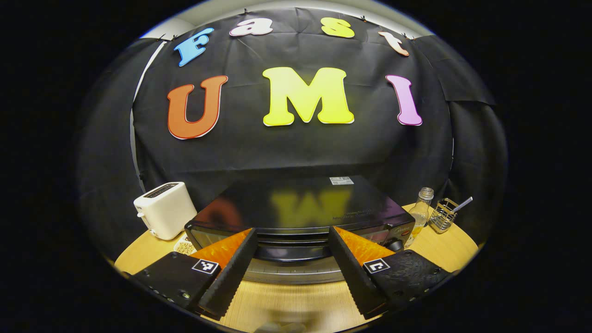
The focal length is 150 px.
### When you look at this photo, can you tell me which of the two, the surface at column 277, row 215 or the surface at column 352, row 272, is positioned farther away from the camera that took it?
Of the surface at column 277, row 215 and the surface at column 352, row 272, the more remote from the camera is the surface at column 277, row 215.

### How far is the surface at column 368, row 141 away from the surface at column 352, row 272?
The surface at column 352, row 272 lies at a distance from the surface at column 368, row 141 of about 57.4 cm.

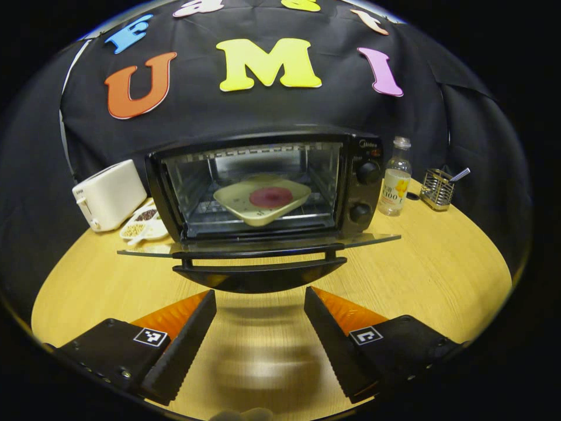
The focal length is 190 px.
### When you look at this photo, can you tell me which of the two, the surface at column 305, row 132 or the surface at column 142, row 228, is positioned farther away from the camera that took it?
Of the surface at column 305, row 132 and the surface at column 142, row 228, the more remote from the camera is the surface at column 142, row 228.

### How far is the surface at column 392, row 297 away from the surface at column 202, row 82?
The surface at column 202, row 82 lies at a distance from the surface at column 392, row 297 of about 81.4 cm.

